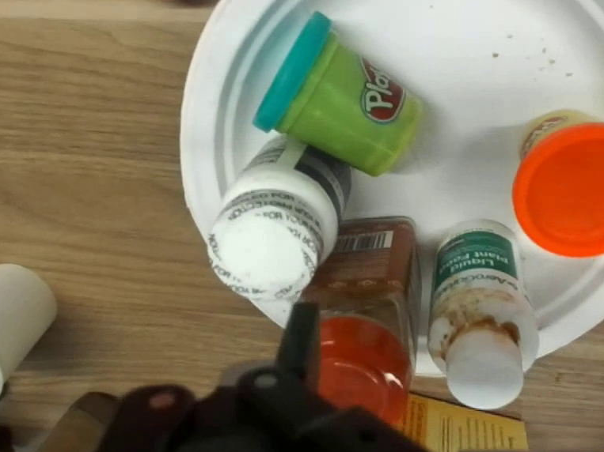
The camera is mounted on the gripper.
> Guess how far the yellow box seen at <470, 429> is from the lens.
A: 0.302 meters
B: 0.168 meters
A
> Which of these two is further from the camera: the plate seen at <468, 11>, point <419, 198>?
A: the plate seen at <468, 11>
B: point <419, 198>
B
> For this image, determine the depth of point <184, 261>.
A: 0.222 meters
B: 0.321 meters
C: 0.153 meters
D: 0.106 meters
B
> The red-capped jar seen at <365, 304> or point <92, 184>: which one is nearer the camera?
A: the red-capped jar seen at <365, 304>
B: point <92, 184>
A
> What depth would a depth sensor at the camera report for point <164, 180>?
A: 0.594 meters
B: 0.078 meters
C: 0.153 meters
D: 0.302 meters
D
